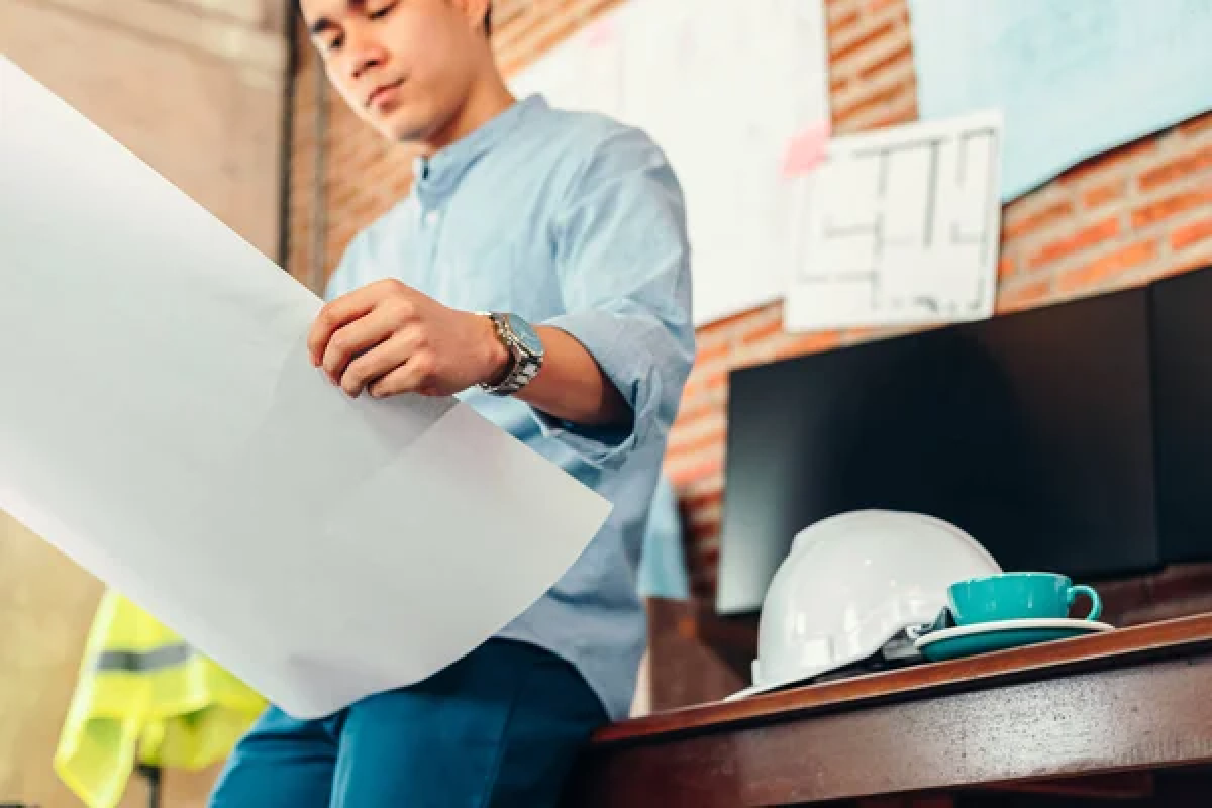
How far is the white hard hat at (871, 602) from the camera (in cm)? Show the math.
Edge pixels: (724, 700), (982, 545)
Physical span ≈ 24.7 cm
Apparent span = √((982 − 724)² + (700 − 545)²) = 301 px
Focal length ≈ 1540 px
Distance from the camera = focal length × physical span / apparent span = 1540 × 24.7 / 301 = 126.4 cm
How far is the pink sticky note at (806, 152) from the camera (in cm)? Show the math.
Edge pixels: (826, 122), (785, 175)
Physical span ≈ 12.6 cm
Apparent span = √((826 − 785)² + (175 − 122)²) = 67 px
Distance from the camera = focal length × physical span / apparent span = 1540 × 12.6 / 67 = 289.6 cm
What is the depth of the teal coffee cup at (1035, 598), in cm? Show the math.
Edge pixels: (948, 600), (1099, 595)
Physical span ≈ 10.8 cm
Apparent span = √((1099 − 948)² + (600 − 595)²) = 151 px
Distance from the camera = focal length × physical span / apparent span = 1540 × 10.8 / 151 = 110.1 cm
